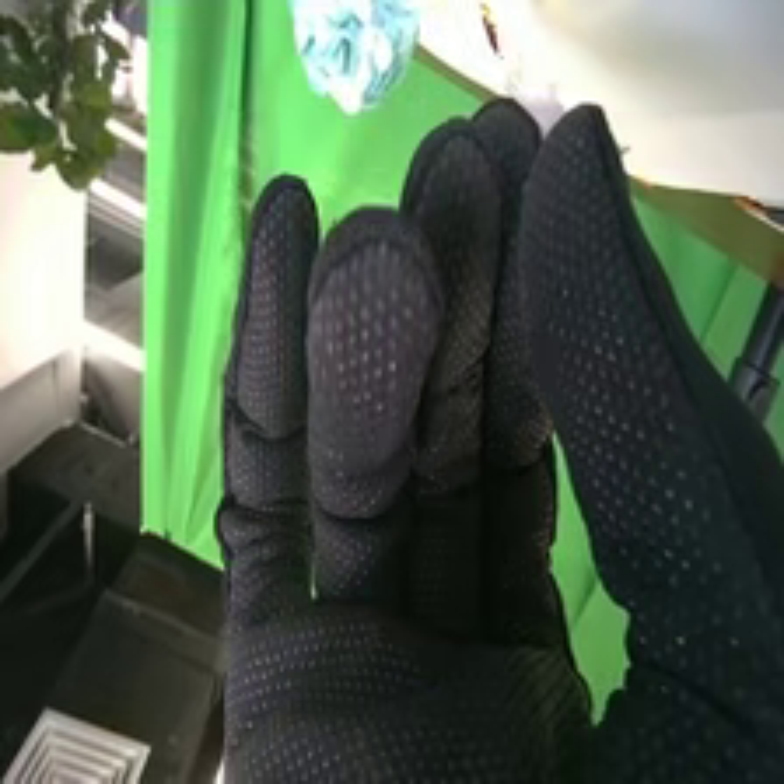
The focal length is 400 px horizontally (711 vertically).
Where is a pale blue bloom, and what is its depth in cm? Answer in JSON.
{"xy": [355, 43], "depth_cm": 12.9}
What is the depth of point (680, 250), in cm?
111.0
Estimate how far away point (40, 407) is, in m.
2.812
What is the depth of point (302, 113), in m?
1.072
